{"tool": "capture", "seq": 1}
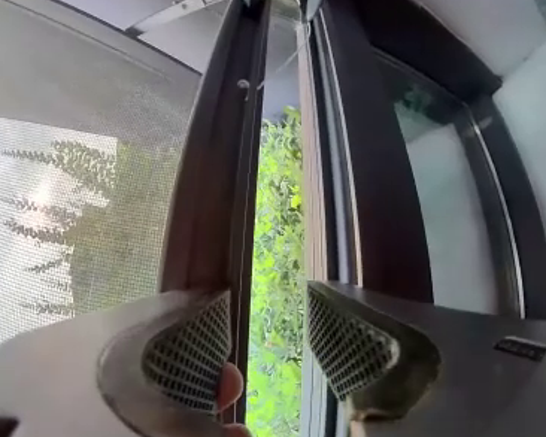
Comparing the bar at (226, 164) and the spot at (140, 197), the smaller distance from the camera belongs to the bar at (226, 164).
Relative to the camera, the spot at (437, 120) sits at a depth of 0.596m.
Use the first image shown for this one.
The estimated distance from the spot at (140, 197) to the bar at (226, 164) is 0.360m.
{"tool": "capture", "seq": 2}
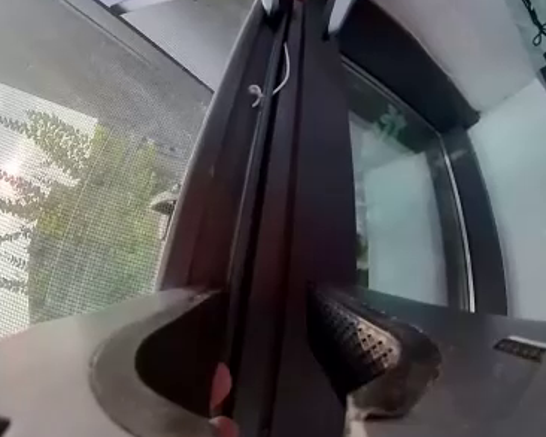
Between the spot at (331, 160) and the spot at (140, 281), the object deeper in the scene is the spot at (140, 281).
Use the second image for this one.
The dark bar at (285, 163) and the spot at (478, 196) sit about 0.671m from each other.
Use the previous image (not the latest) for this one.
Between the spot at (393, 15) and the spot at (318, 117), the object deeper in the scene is the spot at (393, 15).
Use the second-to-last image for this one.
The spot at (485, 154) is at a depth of 0.491m.
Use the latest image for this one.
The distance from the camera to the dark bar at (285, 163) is 0.126m.
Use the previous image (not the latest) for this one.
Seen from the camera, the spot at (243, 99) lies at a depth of 0.119m.
